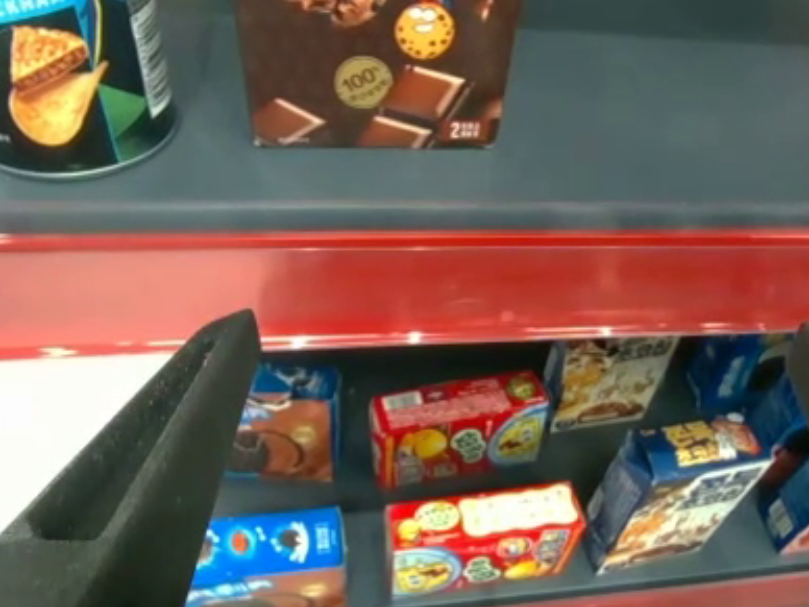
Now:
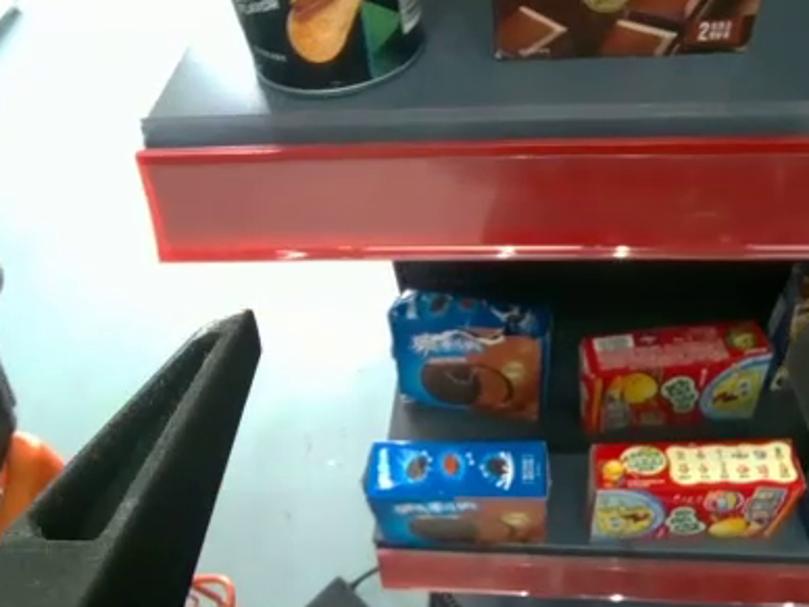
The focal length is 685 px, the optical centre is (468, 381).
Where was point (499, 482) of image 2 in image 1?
[293, 555]
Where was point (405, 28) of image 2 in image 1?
[153, 112]
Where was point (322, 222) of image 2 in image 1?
[63, 316]
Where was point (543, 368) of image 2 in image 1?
[333, 430]
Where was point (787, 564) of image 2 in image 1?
[575, 597]
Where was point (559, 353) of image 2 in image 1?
[349, 414]
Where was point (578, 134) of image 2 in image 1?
[342, 226]
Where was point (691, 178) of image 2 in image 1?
[452, 268]
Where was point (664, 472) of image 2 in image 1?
[457, 525]
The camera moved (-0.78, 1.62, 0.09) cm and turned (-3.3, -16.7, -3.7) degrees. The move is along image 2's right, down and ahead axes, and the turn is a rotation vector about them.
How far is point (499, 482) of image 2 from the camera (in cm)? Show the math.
Same point in image 1: (293, 555)
Lens distortion: small
With the camera's turn undone = (293, 555) rotated by (3.3, 16.7, 3.7) degrees = (488, 504)
Disparity in y = 504 - 482 = 22 px
Pixels from centre = 504 - 381 = 123 px
Depth = (focal length * move down - pixels from centre * move ahead) / disparity = (685 * 1.62 - 123 * 0.09) / 22 = (1109.7 - 11.07) / 22 = 1098.63 / 22 = 49.9 cm
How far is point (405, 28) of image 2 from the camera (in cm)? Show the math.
Same point in image 1: (153, 112)
Lens distortion: small
With the camera's turn undone = (153, 112) rotated by (3.3, 16.7, 3.7) degrees = (385, 77)
Disparity in y = 77 - 28 = 49 px
Pixels from centre = 77 - 381 = -304 px
Depth = (focal length * move down - pixels from centre * move ahead) / disparity = (685 * 1.62 - (-304) * 0.09) / 49 = (1109.7 - (-27.36)) / 49 = 1137.06 / 49 = 23.2 cm
